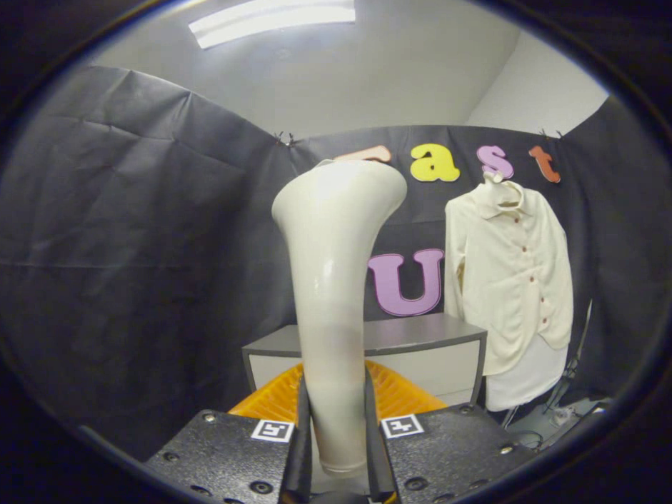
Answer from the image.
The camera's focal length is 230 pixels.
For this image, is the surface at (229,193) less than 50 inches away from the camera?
yes
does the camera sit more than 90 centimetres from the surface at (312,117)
yes
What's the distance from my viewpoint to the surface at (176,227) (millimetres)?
493 millimetres
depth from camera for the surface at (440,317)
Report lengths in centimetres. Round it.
59 centimetres
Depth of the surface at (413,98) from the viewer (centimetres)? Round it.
173 centimetres
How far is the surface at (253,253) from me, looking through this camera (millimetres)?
719 millimetres
